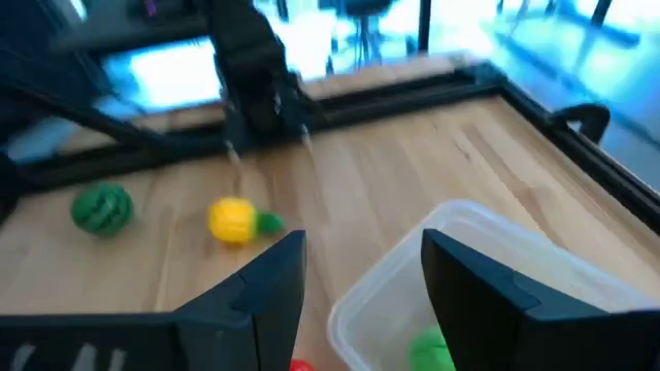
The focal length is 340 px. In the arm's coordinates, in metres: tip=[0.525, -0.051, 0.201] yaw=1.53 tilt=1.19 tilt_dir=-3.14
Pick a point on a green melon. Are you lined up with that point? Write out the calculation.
Green melon: at (102, 207)
Where the gripper would land, going straight down: below the picture
Error right in the picture ≈ -0.283 m
Error up in the picture ≈ 0.182 m
Picture right, in the arm's axes = (cos(yaw), sin(yaw)) = (cos(1.53), sin(1.53)) = (0.041, 0.999)
Picture up, in the arm's axes = (-sin(yaw), cos(yaw)) = (-0.999, 0.041)
Move = error right × picture right + error up × picture up = -0.283 × (0.041, 0.999) + 0.182 × (-0.999, 0.041) = (-0.193, -0.275) m
Goal = tip + move = (0.525, -0.051) + (-0.193, -0.275) = (0.332, -0.326) m
Distance to move = √((-0.193)² + (-0.275)²) = 0.336 m
Lined up (within 0.02 m)? 0.336 ≥ 0.02, so no
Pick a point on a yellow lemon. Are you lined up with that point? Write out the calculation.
Yellow lemon: at (235, 221)
Where the gripper would land, going straight down: below the picture
Error right in the picture ≈ -0.132 m
Error up in the picture ≈ 0.162 m
Picture right, in the arm's axes = (cos(yaw), sin(yaw)) = (cos(1.53), sin(1.53)) = (0.041, 0.999)
Picture up, in the arm's axes = (-sin(yaw), cos(yaw)) = (-0.999, 0.041)
Move = error right × picture right + error up × picture up = -0.132 × (0.041, 0.999) + 0.162 × (-0.999, 0.041) = (-0.167, -0.125) m
Goal = tip + move = (0.525, -0.051) + (-0.167, -0.125) = (0.358, -0.176) m
Distance to move = √((-0.167)² + (-0.125)²) = 0.209 m
Lined up (within 0.02 m)? 0.209 ≥ 0.02, so no
